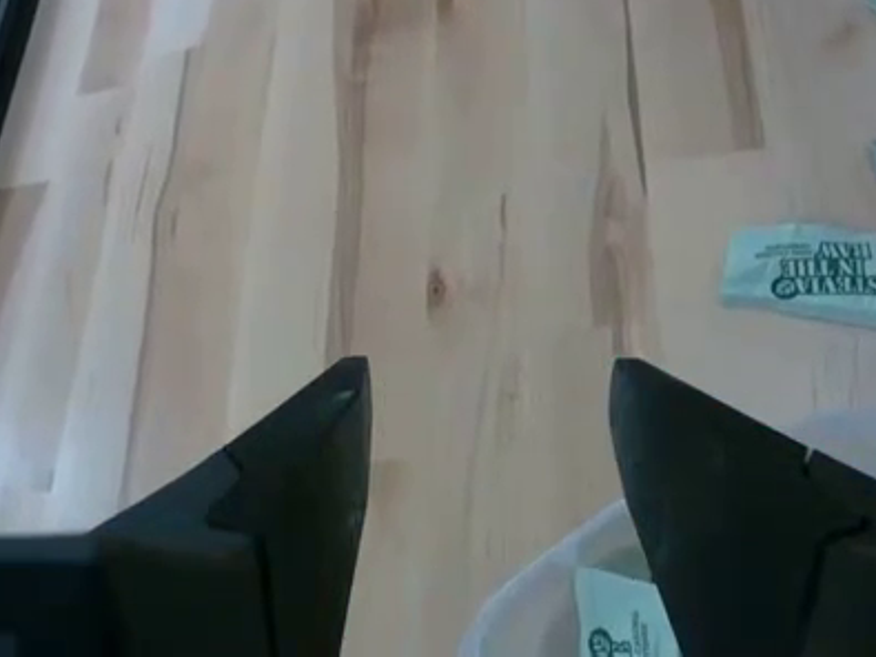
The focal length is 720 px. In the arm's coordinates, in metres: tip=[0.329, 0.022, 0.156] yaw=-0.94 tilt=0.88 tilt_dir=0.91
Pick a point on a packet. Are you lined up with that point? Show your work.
Packet: pixel (619, 618)
Going straight down, the gripper lands at: (608, 524)
Gap right in the picture: about 0.003 m
Gap up in the picture: about -0.028 m
Picture right, in the arm's axes = (cos(yaw), sin(yaw)) = (cos(-0.94), sin(-0.94)) = (0.590, -0.808)
Picture up, in the arm's axes = (-sin(yaw), cos(yaw)) = (0.808, 0.590)
Move = gap right * picture right + gap up * picture up = 0.003 * (0.590, -0.808) + (-0.028) * (0.808, 0.590) = (-0.021, -0.019) m
Goal = tip + move = (0.329, 0.022) + (-0.021, -0.019) = (0.308, 0.003) m
Length of the move = sqrt((-0.021)^2 + (-0.019)^2) = 0.028 m
Lined up (within 0.02 m)? 0.028 >= 0.02, so no
